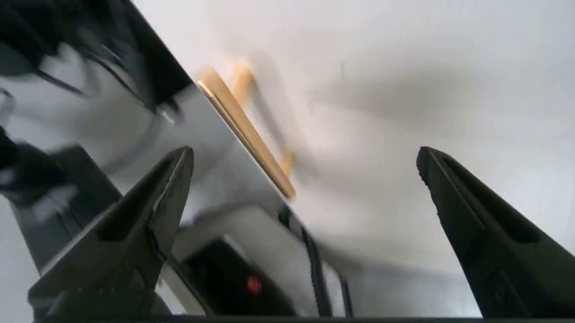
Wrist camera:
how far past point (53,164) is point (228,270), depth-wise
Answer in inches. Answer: 4.9 inches.
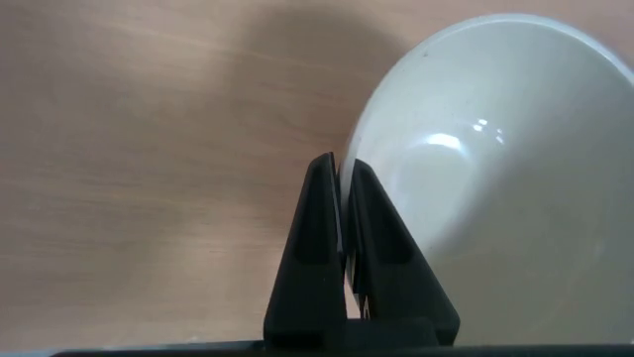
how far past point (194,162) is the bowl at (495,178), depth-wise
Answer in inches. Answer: 1.1 inches.
